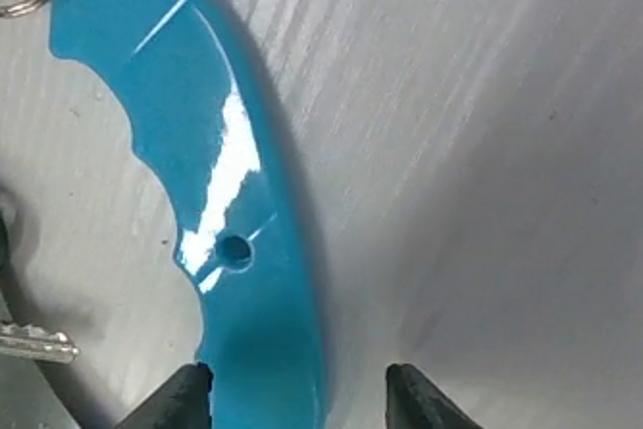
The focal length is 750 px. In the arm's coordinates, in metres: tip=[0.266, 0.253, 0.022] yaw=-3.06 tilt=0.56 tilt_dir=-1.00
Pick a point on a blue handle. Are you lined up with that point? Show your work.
Blue handle: at (210, 214)
Spot straight below the gripper: (303, 370)
Error right in the picture ≈ -0.019 m
Error up in the picture ≈ 0.031 m
Picture right, in the arm's axes = (cos(yaw), sin(yaw)) = (cos(-3.06), sin(-3.06)) = (-0.997, -0.082)
Picture up, in the arm's axes = (-sin(yaw), cos(yaw)) = (0.082, -0.997)
Move = error right × picture right + error up × picture up = -0.019 × (-0.997, -0.082) + 0.031 × (0.082, -0.997) = (0.021, -0.029) m
New position = tip + move = (0.266, 0.253) + (0.021, -0.029) = (0.287, 0.224) m
Distance to move = √(0.021² + (-0.029)²) = 0.036 m
Lined up (within 0.02 m)? 0.036 ≥ 0.02, so no
